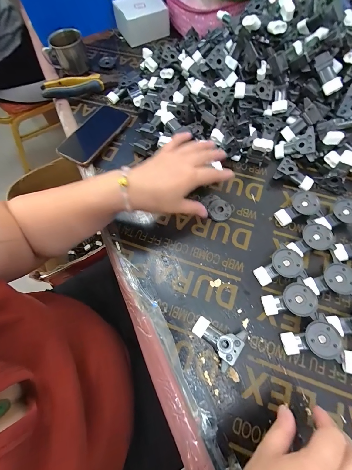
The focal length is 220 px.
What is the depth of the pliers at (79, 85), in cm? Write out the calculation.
Opposite edges: (41, 92), (118, 80)
Actual size across the view ~ 18.2 cm
Apparent size = sqrt((118 - 41)**2 + (92 - 80)**2) = 78 px
Distance = focal length * actual size / apparent size = 220 * 18.2 / 78 = 51.3 cm
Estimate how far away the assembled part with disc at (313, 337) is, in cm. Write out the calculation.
Opposite edges: (280, 338), (342, 338)
Actual size across the view ~ 8.2 cm
Apparent size = 342 - 280 = 62 px
Distance = focal length * actual size / apparent size = 220 * 8.2 / 62 = 29.1 cm
